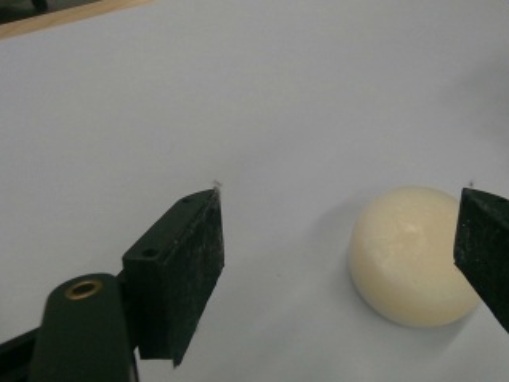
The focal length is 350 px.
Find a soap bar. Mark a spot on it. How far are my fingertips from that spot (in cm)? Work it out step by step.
Where the fingertips would meet: pixel (333, 214), depth: about 11.4 cm
Soap bar: pixel (409, 282), depth: about 14.8 cm
Forward = object depth - fingertip depth = 14.8 - 11.4 = 3.4 cm
Right of the fingertips: about 3.6 cm
Down from the fingertips: about 3.2 cm
Straight-line distance = sqrt(forward^2 + right^2 + down^2) = sqrt(3.4^2 + 3.6^2 + 3.2^2) = 5.9 cm
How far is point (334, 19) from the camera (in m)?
0.346
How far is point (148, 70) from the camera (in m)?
0.277
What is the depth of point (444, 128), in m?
0.258
